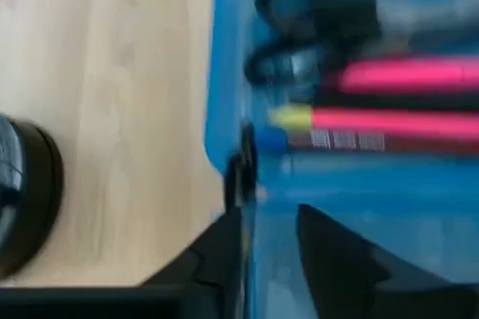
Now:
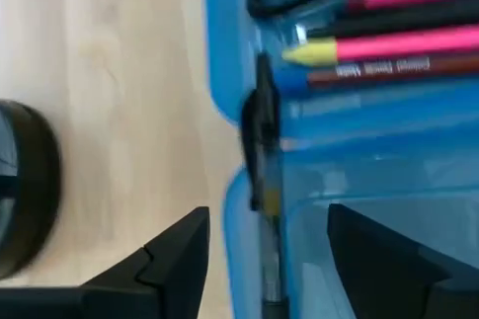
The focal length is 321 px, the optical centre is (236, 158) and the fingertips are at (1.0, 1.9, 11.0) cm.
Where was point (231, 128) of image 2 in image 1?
[218, 177]
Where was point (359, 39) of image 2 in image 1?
[333, 110]
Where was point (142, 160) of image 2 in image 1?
[137, 191]
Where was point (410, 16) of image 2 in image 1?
[379, 99]
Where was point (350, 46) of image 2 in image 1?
[324, 115]
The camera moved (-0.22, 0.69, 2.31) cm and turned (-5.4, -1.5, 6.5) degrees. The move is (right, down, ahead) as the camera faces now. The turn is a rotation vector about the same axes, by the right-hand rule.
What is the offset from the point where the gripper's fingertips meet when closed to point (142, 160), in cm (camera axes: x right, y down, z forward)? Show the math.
Match in image 1: (137, 191)
Lens distortion: small
With the camera's turn undone = (137, 191) rotated by (5.4, 1.5, -6.5) degrees = (149, 171)
Shift in y = 171 - 160 = 11 px
Pixels from centre = 171 - 158 = 13 px
Depth = (focal length * move down - pixels from centre * move ahead) / shift = (321 * 0.69 - 13 * 2.31) / 11 = (221.49 - 30.03) / 11 = 191.46 / 11 = 17.4 cm
Right of the camera = (x - centre x) * depth / focal length = (142 - 236) * 17.4 / 321 = -5.1 cm
Down from the camera = (y - centre y) * depth / focal length = (160 - 158) * 17.4 / 321 = 0.1 cm
Offset = (right, down, depth) - fingertips = (-5.1, 0.1, 17.4) - (1.0, 1.9, 11.0) = (-6.1, -1.8, 6.4) cm
Between the fingers? no
